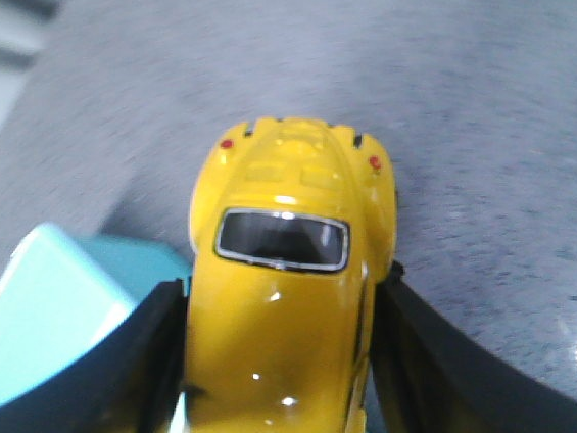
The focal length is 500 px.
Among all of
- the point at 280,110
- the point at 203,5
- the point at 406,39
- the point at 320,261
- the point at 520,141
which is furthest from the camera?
the point at 203,5

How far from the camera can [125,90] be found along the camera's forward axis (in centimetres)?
38.6

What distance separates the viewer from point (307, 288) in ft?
0.313

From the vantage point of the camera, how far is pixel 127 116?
38.4cm

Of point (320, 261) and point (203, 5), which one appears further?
point (203, 5)

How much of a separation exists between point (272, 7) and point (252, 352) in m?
0.295

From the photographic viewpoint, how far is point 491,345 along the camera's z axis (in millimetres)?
278

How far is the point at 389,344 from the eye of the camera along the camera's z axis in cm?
10.6

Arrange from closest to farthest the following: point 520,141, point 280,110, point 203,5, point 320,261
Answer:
point 320,261, point 520,141, point 280,110, point 203,5

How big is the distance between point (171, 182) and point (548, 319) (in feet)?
0.836

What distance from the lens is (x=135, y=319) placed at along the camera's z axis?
98mm

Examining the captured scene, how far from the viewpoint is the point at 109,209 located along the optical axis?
38.7 cm

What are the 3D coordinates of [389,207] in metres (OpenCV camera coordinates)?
(0.023, -0.002, 0.114)

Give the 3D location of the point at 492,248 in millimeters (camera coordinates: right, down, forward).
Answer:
(112, 17, 279)

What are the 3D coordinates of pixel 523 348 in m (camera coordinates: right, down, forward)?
(0.124, 0.070, 0.272)

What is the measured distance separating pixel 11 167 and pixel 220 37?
22.2 centimetres

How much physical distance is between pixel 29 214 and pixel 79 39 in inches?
5.98

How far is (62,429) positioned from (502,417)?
5.7 centimetres

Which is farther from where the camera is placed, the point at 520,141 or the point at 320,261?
the point at 520,141

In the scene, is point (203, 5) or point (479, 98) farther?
point (203, 5)

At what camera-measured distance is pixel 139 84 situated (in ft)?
1.249

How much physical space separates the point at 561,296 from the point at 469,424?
0.226 metres

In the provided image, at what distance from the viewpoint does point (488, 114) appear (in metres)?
0.283
